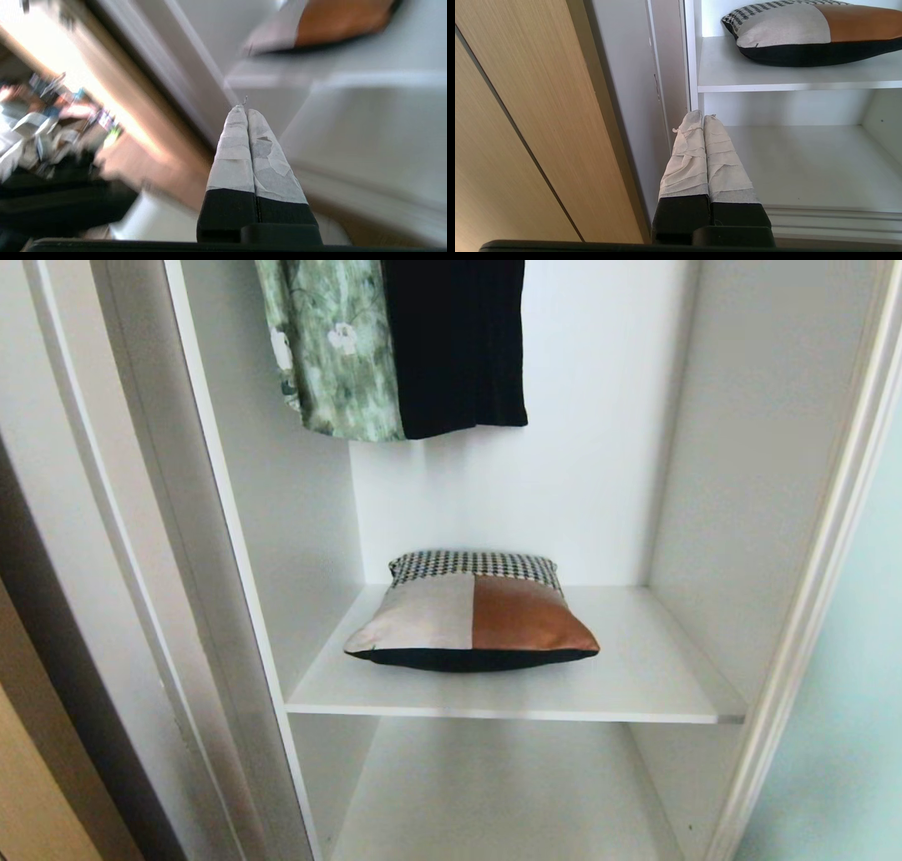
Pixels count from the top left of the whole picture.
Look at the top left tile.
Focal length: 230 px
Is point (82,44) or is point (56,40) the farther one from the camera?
Point (56,40).
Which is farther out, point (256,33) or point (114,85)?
Point (114,85).
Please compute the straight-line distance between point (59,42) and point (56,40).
13 mm.
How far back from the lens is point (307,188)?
885 mm.
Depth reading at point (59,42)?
873 mm.
